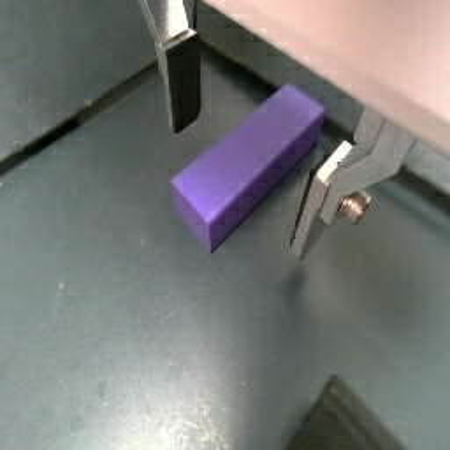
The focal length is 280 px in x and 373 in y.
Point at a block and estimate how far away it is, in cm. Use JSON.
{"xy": [218, 188], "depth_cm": 14.5}
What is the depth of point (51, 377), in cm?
12.3
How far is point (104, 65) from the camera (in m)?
0.209
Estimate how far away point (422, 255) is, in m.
0.147
